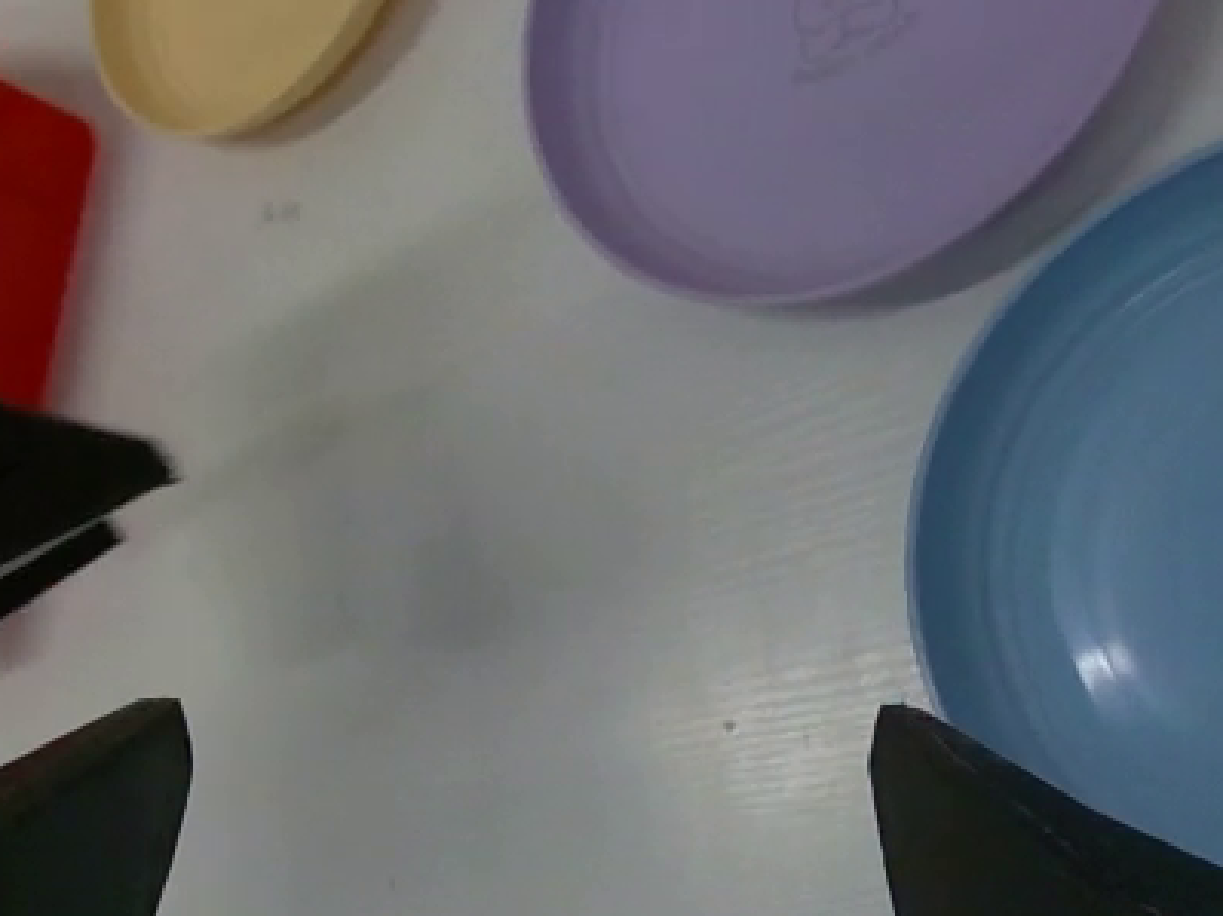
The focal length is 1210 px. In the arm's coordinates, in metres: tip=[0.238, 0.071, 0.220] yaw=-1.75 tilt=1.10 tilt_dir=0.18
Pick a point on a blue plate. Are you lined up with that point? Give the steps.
Blue plate: at (1221, 503)
Going straight down, the gripper lands at: (1004, 725)
Error right in the image ≈ 0.054 m
Error up in the image ≈ 0.054 m
Image right, in the arm's axes = (cos(yaw), sin(yaw)) = (cos(-1.75), sin(-1.75)) = (-0.178, -0.984)
Image up, in the arm's axes = (-sin(yaw), cos(yaw)) = (0.984, -0.178)
Move = error right * image right + error up * image up = 0.054 * (-0.178, -0.984) + 0.054 * (0.984, -0.178) = (0.044, -0.063) m
Goal = tip + move = (0.238, 0.071) + (0.044, -0.063) = (0.282, 0.008) m
Distance to move = sqrt(0.044^2 + (-0.063)^2) = 0.077 m
Lined up (within 0.02 m)? 0.077 >= 0.02, so no
